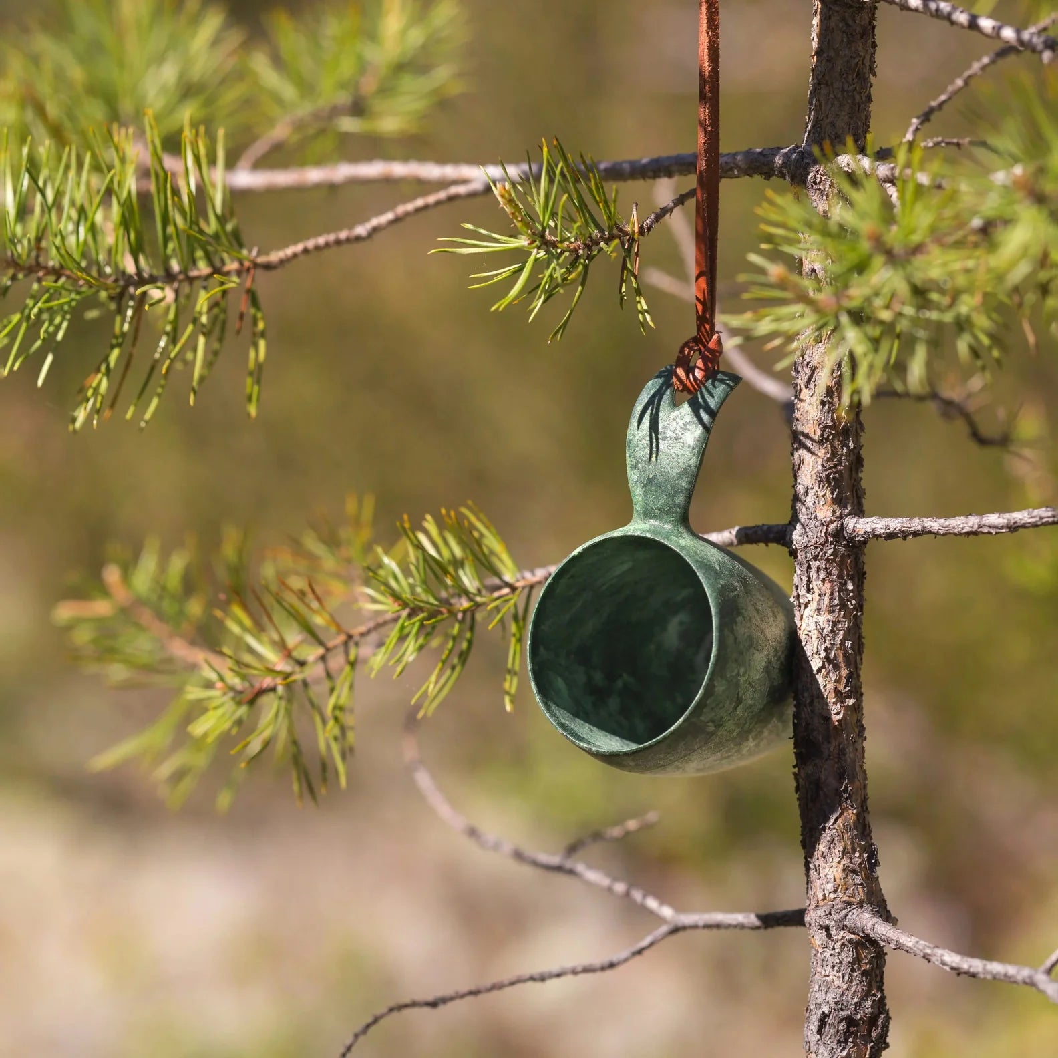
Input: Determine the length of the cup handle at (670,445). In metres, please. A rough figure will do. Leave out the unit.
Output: 0.06
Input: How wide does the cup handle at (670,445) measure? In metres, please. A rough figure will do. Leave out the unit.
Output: 0.03
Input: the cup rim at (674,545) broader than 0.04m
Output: yes
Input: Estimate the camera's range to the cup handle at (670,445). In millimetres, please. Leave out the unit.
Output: 561
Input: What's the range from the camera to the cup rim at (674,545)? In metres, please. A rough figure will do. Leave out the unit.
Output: 0.55
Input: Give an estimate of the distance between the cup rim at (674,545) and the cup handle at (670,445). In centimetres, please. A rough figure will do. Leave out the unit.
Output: 4
